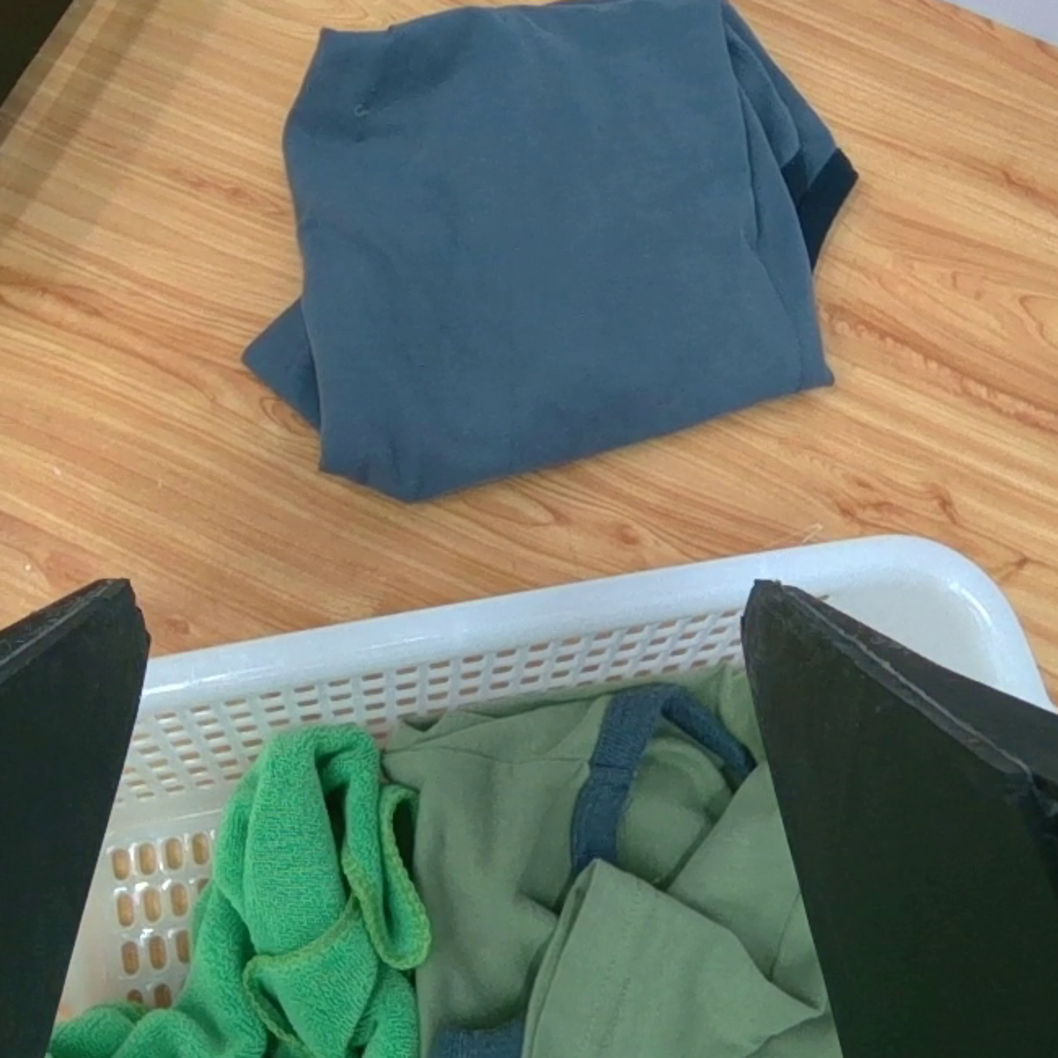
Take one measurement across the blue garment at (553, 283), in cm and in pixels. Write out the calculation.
Actual span ≈ 20.0 cm
Edge pixels: (497, 8), (588, 454)
Apparent span = √((588 - 497)² + (454 - 8)²) = 455 px
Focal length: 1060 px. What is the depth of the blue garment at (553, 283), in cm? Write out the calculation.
Distance from the camera = focal length × actual span / apparent span = 1060 × 20.0 / 455 = 46.6 cm
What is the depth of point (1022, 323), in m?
0.480
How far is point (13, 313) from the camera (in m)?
0.440
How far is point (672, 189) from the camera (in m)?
0.446
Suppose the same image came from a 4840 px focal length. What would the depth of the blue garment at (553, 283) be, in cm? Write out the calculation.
Distance from the camera = focal length × actual span / apparent span = 4840 × 20.0 / 455 = 212.7 cm
